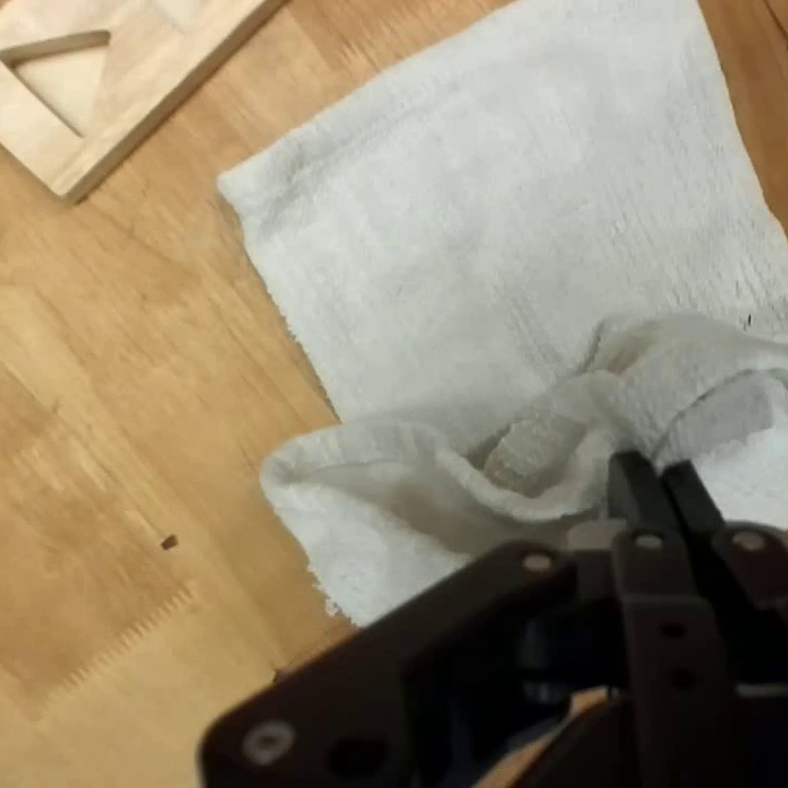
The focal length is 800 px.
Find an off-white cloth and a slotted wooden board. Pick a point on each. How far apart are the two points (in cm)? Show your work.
Off-white cloth: pixel (545, 288), depth: about 31.3 cm
Slotted wooden board: pixel (69, 74), depth: about 27.2 cm
Difference in the image plane: about 17.6 cm
Depth difference = 31.3 - 27.2 = 4.1 cm
Distance = sqrt(difference in the image plane^2 + depth difference^2) = sqrt(17.6^2 + 4.1^2) = 18.1 cm
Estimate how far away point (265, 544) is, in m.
0.30
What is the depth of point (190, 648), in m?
0.30
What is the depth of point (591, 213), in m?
0.31
